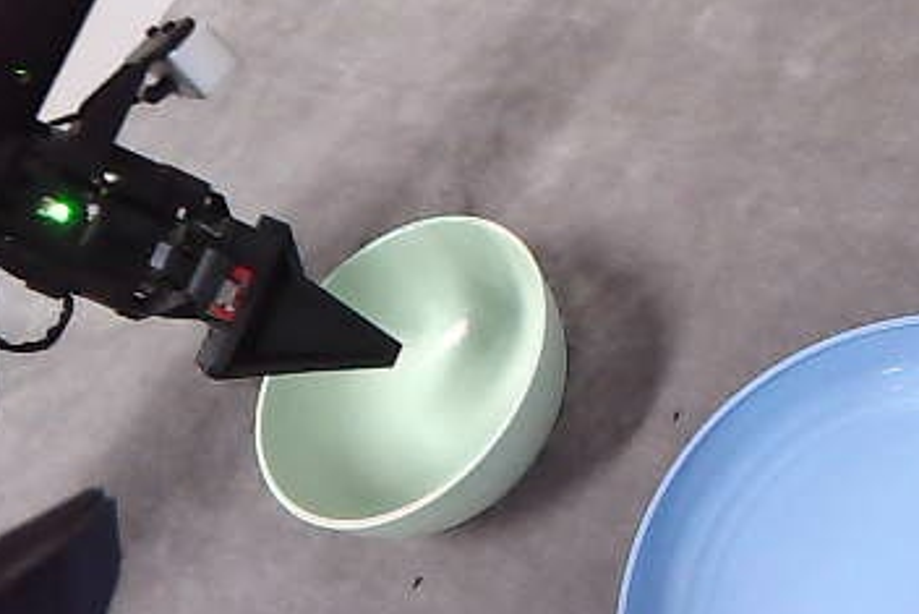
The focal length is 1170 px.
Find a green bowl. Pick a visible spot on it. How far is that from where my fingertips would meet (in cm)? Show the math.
Where the fingertips would meet: at (557, 524), depth ≈ 12.3 cm
Green bowl: at (408, 448), depth ≈ 49.3 cm
Forward = object depth - fingertip depth = 49.3 - 12.3 = 37.0 cm
Right of the fingertips ≈ -5.9 cm
Down from the fingertips ≈ 5.7 cm
Straight-line distance = √(forward² + right² + down²) = √(37.0² + (-5.9)² + 5.7²) = 37.9 cm
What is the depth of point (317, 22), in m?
0.74
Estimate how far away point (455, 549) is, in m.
0.46
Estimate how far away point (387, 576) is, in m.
0.47
